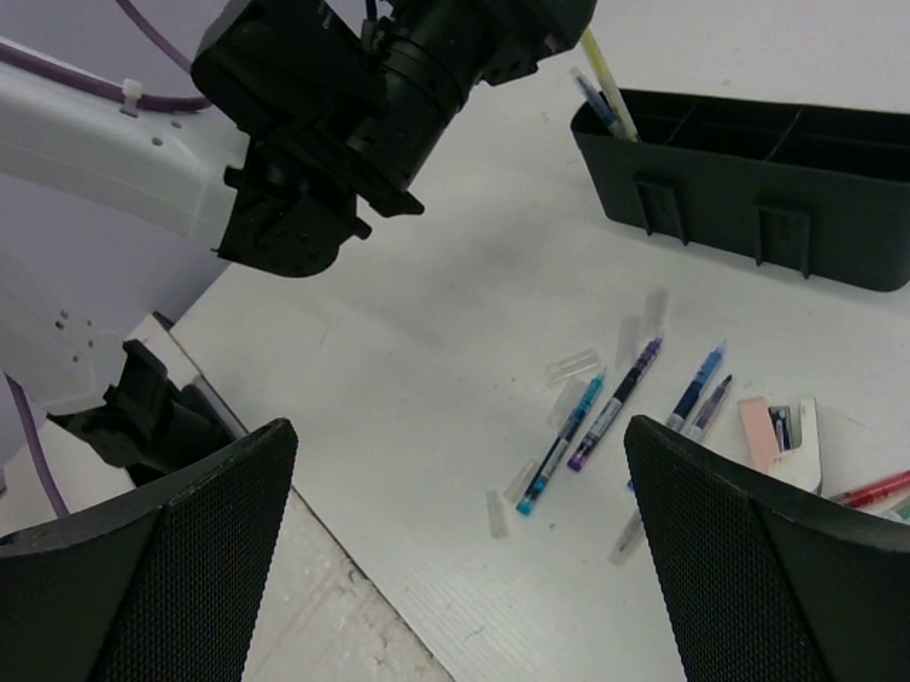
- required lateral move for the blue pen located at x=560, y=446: right
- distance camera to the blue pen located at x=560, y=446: 40 cm
